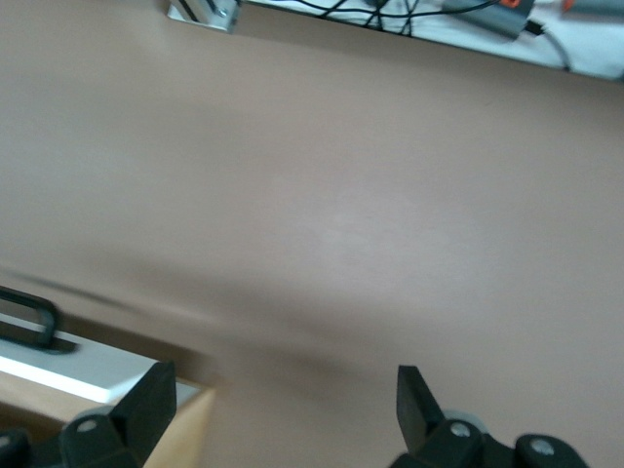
How far would I have to move to get from the surface at [508, 151] to the surface at [62, 203] in a straight line?
54.4 cm
What's the camera's distance to the surface at [12, 117]?
49.7 cm
Between the surface at [483, 251] and the surface at [62, 203], which is nearer the lens?
the surface at [483, 251]
What's the distance from my viewpoint to the surface at [239, 165]?
45.6 cm
Please report the distance between the lens and the surface at [404, 241].
42.4 cm
In three-dimensional space, how far apart are the surface at [519, 255] and the surface at [12, 117]?
65.6 cm
What's the depth of the surface at [508, 151] in this frame?
42.1 cm
